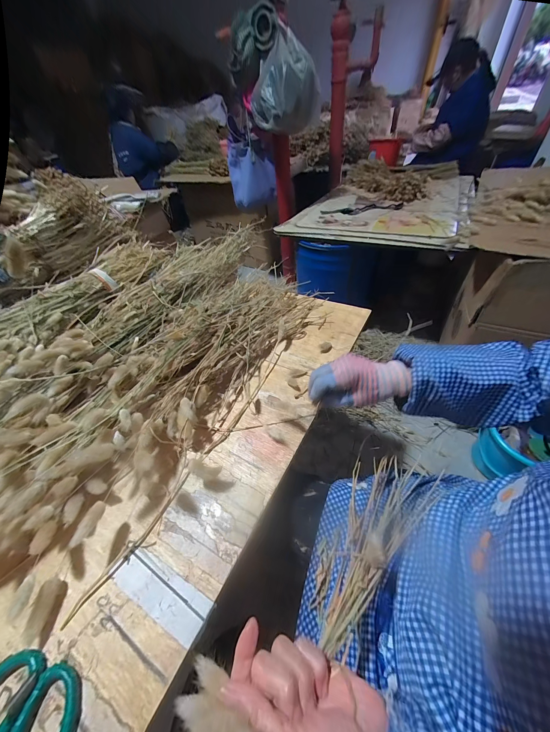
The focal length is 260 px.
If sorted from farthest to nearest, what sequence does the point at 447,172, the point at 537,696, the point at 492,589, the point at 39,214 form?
the point at 447,172
the point at 39,214
the point at 492,589
the point at 537,696

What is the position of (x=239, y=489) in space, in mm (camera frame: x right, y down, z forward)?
(-45, 160, 336)

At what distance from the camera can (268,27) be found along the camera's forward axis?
961 mm

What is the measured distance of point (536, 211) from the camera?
0.72 metres

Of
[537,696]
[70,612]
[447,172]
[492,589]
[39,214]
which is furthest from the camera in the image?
[447,172]

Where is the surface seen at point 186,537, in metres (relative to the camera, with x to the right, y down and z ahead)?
(-0.104, 0.202, 0.304)

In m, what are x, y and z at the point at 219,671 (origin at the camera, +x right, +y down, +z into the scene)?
(-0.042, 0.231, 0.195)

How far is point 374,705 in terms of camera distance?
181 millimetres

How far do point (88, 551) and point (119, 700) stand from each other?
137mm

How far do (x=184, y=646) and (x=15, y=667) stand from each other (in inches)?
6.15

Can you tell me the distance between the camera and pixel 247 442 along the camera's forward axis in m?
0.38

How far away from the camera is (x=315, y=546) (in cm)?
35.0

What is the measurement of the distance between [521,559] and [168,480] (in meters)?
0.35

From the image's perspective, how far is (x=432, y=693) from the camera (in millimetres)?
203

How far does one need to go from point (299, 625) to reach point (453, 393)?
343mm

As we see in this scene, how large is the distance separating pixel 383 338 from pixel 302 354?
93.0 cm

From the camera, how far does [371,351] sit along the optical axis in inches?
47.42

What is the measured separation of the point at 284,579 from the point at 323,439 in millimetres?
429

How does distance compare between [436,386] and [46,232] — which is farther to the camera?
[46,232]

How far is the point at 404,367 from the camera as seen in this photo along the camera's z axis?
37.3 centimetres

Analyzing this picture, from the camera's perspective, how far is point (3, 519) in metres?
0.27

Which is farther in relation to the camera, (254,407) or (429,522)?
(254,407)

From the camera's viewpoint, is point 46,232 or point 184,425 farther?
point 46,232
